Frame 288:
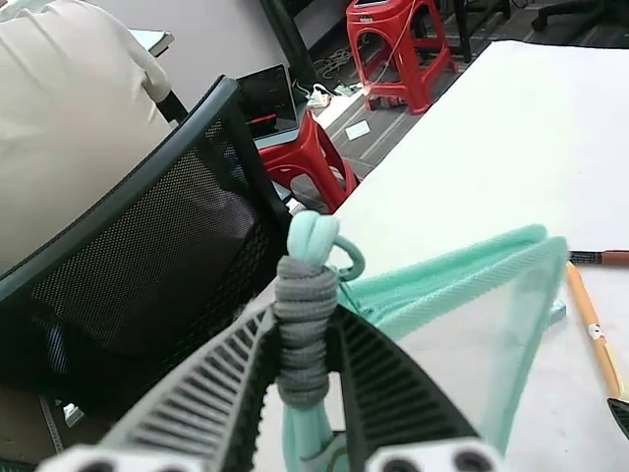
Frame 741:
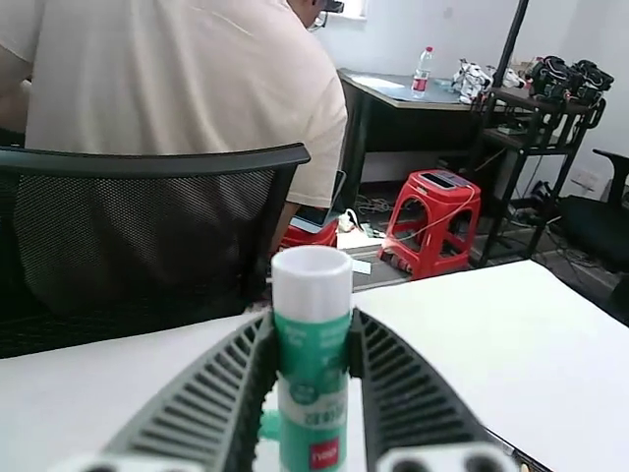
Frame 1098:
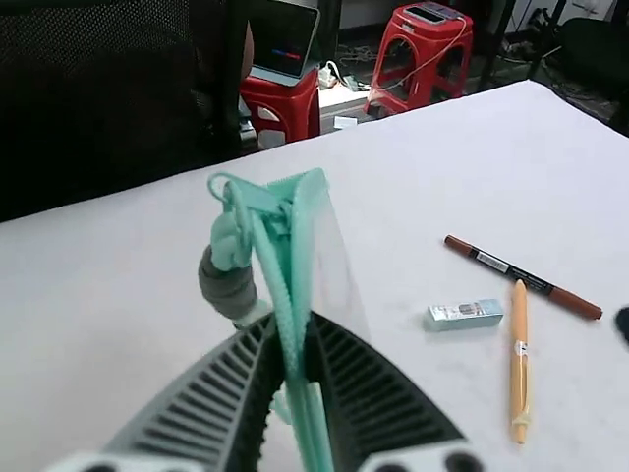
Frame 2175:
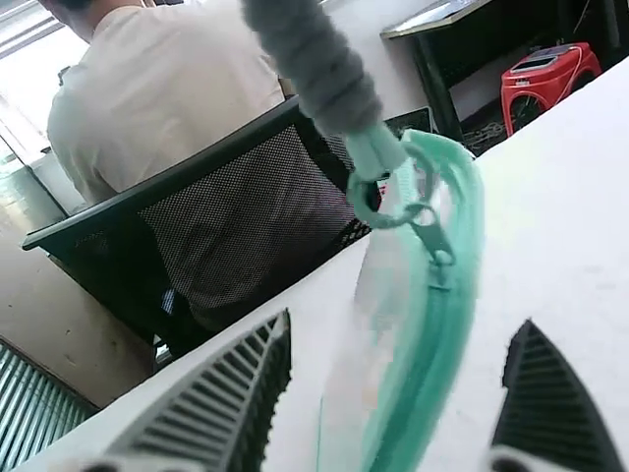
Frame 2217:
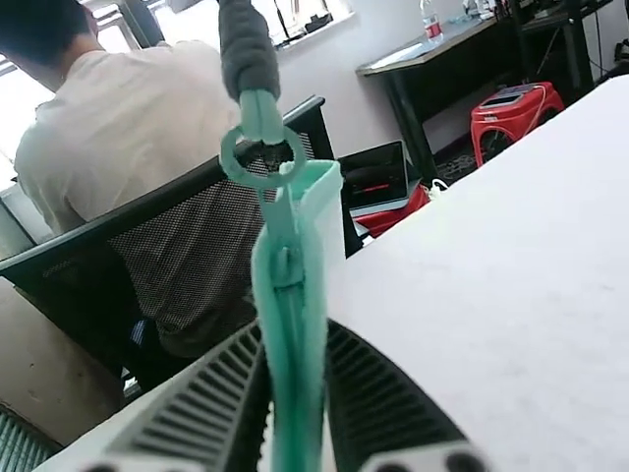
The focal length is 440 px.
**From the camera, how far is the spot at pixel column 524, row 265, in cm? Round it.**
36

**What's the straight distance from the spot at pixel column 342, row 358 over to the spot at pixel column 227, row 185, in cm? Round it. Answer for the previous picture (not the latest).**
31

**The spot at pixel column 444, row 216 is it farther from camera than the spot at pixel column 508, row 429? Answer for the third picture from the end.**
yes

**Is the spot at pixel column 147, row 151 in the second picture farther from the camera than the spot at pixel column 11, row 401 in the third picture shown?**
yes

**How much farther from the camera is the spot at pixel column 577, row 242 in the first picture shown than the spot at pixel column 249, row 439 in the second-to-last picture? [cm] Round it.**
33

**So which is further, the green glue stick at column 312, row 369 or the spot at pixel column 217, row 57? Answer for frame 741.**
spot at pixel column 217, row 57

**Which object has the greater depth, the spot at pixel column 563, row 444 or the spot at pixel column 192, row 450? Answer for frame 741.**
spot at pixel column 563, row 444

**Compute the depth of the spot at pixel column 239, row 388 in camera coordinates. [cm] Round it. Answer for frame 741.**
9

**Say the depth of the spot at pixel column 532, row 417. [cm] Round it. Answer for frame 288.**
35

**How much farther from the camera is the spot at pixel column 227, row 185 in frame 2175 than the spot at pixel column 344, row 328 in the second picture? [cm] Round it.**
47

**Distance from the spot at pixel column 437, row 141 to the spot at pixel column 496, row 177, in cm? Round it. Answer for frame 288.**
11

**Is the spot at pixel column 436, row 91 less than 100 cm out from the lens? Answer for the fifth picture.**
no

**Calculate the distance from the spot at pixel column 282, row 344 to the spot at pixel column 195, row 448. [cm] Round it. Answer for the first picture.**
4

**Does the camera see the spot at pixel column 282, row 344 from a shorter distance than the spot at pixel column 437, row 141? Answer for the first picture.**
yes

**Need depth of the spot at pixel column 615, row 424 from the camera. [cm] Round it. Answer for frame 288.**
32

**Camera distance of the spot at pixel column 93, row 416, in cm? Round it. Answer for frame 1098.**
30

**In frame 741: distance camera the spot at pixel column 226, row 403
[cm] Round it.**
9

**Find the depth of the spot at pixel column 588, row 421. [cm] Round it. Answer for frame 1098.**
29

